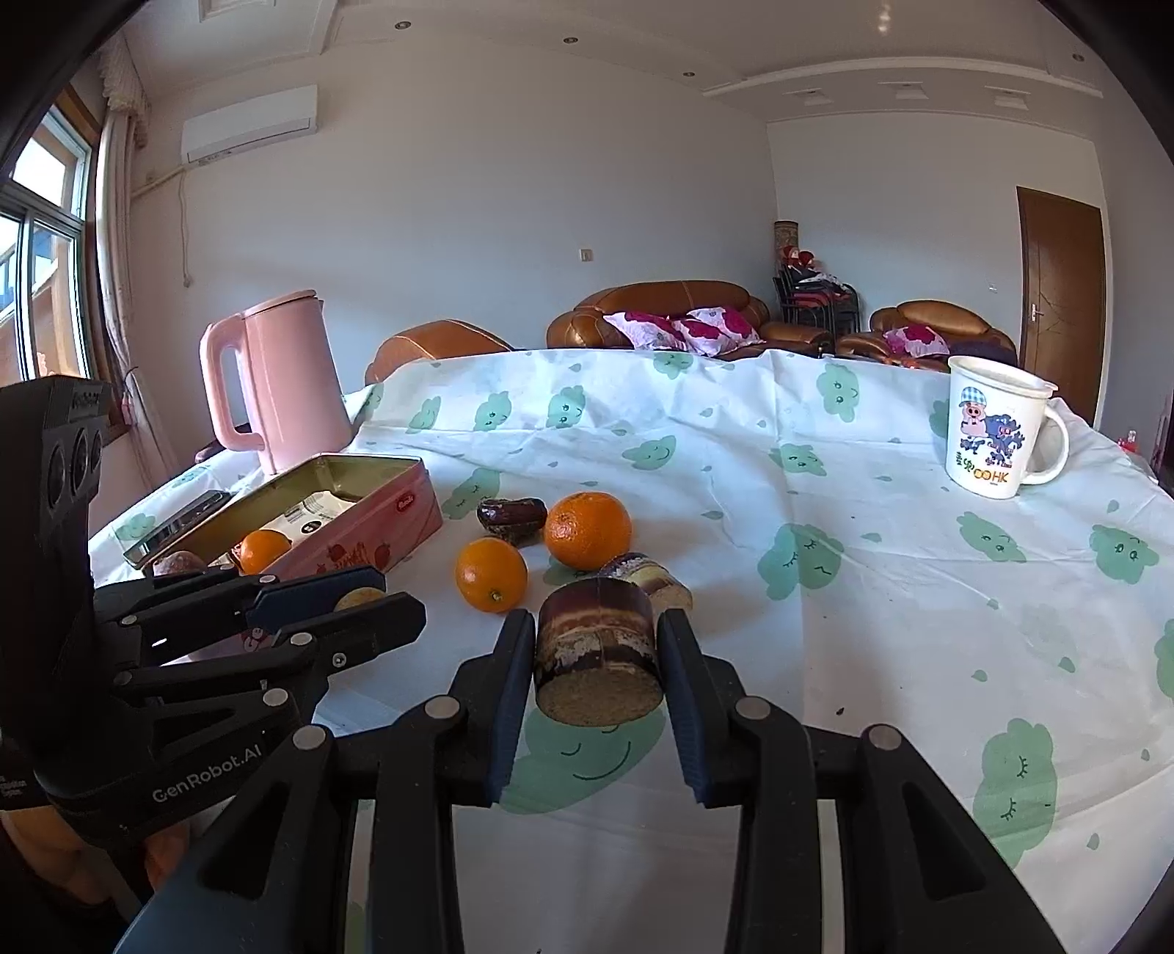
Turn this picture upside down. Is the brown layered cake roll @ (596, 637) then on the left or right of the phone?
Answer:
Left
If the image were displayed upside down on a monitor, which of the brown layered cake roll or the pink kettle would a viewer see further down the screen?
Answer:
The pink kettle
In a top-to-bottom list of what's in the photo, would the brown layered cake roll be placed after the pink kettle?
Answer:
Yes
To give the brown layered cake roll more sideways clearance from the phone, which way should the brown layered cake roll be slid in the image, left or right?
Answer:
Right
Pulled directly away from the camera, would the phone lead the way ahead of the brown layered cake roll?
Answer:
Yes
